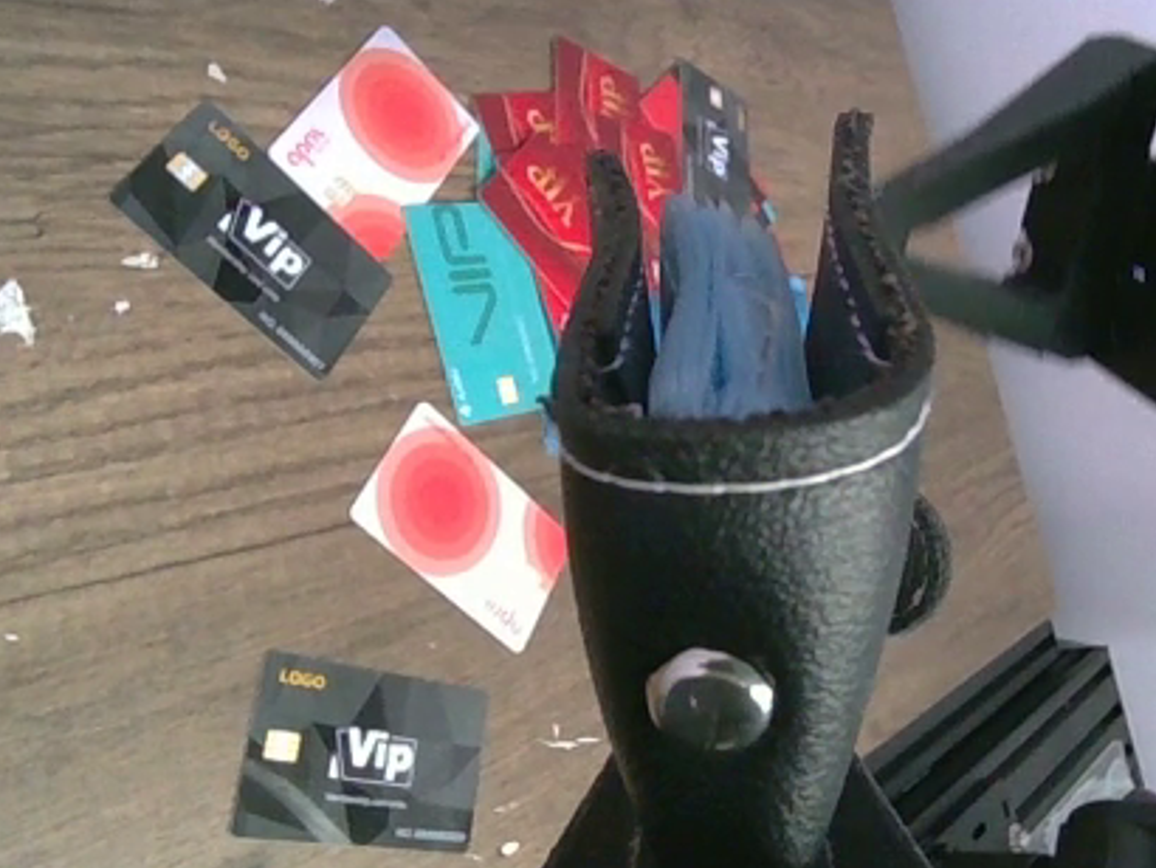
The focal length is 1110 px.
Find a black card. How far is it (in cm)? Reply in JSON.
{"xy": [204, 193], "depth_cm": 35.4}
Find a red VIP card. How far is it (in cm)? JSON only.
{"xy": [438, 503], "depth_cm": 39.7}
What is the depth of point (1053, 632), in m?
0.768
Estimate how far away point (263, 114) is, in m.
0.377
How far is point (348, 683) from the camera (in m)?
0.354
